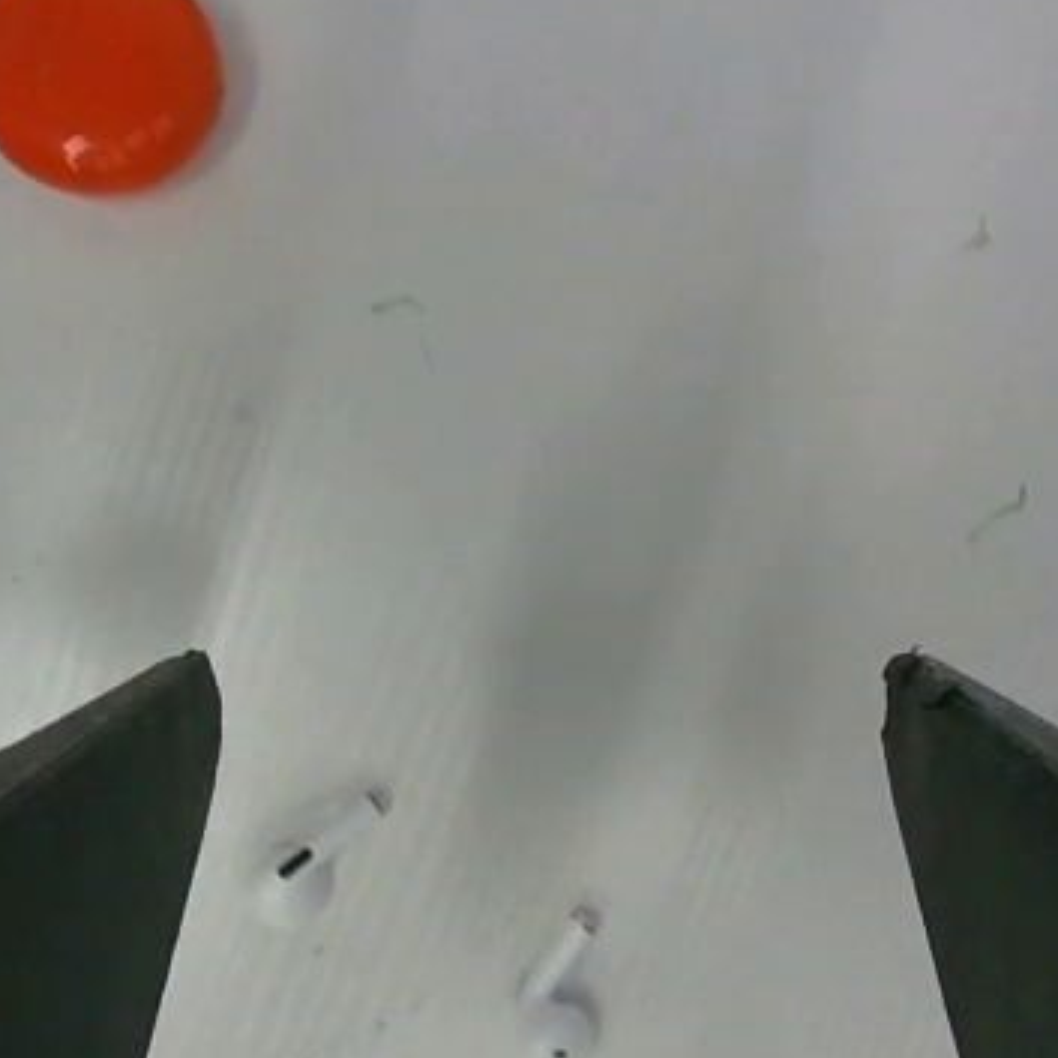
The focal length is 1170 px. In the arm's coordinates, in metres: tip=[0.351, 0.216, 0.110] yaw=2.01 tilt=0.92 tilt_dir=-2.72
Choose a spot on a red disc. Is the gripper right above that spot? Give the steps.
Red disc: at (94, 64)
Spot straight below the gripper: (542, 642)
Error right in the image: about -0.087 m
Error up in the image: about 0.112 m
Image right, in the arm's axes = (cos(yaw), sin(yaw)) = (cos(2.01), sin(2.01)) = (-0.425, 0.905)
Image up, in the arm's axes = (-sin(yaw), cos(yaw)) = (-0.905, -0.425)
Move = error right * image right + error up * image up = -0.087 * (-0.425, 0.905) + 0.112 * (-0.905, -0.425) = (-0.064, -0.126) m
New position = tip + move = (0.351, 0.216) + (-0.064, -0.126) = (0.287, 0.090) m
Distance to move = sqrt((-0.064)^2 + (-0.126)^2) = 0.141 m
Lined up (within 0.02 m)? 0.141 >= 0.02, so no
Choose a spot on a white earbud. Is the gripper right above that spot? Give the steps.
White earbud: at (301, 873)
Spot straight below the gripper: (542, 642)
Error right in the image: about -0.048 m
Error up in the image: about -0.046 m
Image right, in the arm's axes = (cos(yaw), sin(yaw)) = (cos(2.01), sin(2.01)) = (-0.425, 0.905)
Image up, in the arm's axes = (-sin(yaw), cos(yaw)) = (-0.905, -0.425)
Move = error right * image right + error up * image up = -0.048 * (-0.425, 0.905) + (-0.046) * (-0.905, -0.425) = (0.062, -0.024) m
New position = tip + move = (0.351, 0.216) + (0.062, -0.024) = (0.413, 0.192) m
Distance to move = sqrt(0.062^2 + (-0.024)^2) = 0.066 m
Lined up (within 0.02 m)? 0.066 >= 0.02, so no
